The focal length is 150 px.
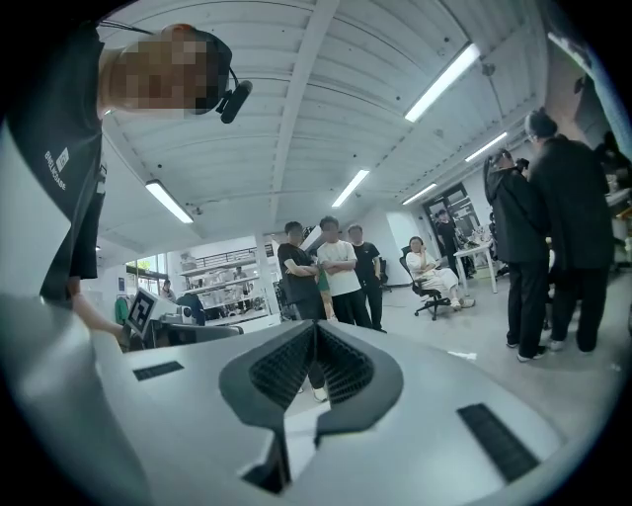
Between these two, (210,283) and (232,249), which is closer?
(210,283)

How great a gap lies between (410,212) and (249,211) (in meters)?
5.088

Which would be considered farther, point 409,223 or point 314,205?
point 409,223

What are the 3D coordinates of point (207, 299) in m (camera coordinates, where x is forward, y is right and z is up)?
(2.671, -2.333, -1.068)

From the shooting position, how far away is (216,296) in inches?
108.58

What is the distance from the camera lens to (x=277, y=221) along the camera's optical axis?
13.278 feet

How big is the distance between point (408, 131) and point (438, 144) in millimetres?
1017

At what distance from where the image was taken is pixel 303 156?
6.918 ft

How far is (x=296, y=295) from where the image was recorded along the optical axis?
1417 millimetres

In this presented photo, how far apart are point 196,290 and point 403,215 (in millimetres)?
6122

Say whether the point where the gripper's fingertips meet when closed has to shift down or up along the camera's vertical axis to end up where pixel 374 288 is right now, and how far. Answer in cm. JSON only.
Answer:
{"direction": "down", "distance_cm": 46.7}

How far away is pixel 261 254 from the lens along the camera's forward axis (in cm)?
368.0

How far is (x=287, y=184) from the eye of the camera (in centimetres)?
270.5

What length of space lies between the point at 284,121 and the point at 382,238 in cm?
410.0

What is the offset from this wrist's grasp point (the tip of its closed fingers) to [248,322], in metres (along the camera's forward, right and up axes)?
(1.453, -0.802, -0.805)

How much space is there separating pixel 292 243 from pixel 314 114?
1607mm

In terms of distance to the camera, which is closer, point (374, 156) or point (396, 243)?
point (374, 156)

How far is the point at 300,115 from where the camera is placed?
1.403 metres

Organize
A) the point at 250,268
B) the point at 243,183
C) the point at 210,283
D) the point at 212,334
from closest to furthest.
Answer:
the point at 212,334
the point at 243,183
the point at 210,283
the point at 250,268

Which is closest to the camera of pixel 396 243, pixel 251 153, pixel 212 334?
pixel 212 334

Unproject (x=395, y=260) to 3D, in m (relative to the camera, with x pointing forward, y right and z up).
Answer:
(4.178, 2.382, -0.313)

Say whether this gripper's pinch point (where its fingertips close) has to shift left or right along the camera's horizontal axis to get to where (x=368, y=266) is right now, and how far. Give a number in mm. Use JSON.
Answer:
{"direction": "right", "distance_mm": 730}

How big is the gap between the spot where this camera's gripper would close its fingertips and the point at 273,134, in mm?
2189

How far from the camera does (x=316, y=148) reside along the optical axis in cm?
200.4

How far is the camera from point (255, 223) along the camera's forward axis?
3806 mm

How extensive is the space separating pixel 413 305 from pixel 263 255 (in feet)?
11.727

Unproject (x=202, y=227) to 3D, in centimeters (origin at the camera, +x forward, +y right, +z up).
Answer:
(309.2, -278.9, 54.6)
